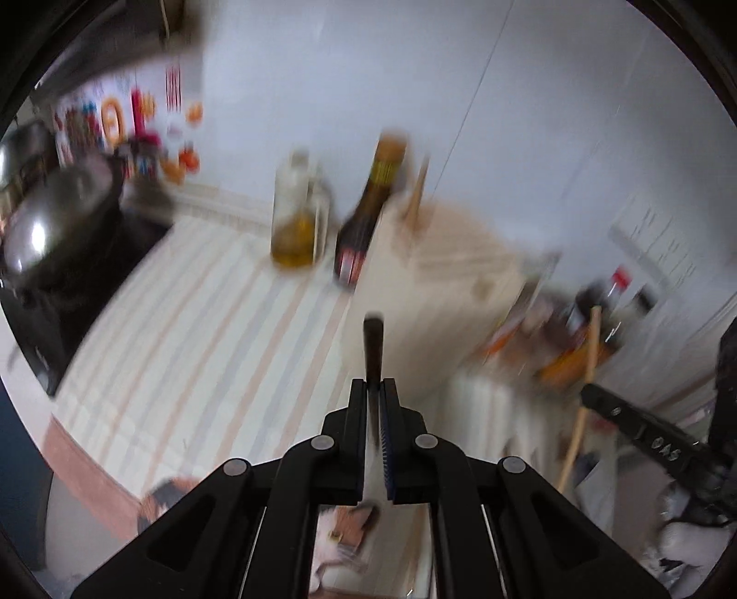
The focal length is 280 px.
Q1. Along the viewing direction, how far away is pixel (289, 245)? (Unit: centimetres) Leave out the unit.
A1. 39.1

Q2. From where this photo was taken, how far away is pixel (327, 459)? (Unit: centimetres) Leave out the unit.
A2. 6.8

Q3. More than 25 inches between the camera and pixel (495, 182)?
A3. No

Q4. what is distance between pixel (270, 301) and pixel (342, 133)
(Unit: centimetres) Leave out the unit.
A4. 25.8

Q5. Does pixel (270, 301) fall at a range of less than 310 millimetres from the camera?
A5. No

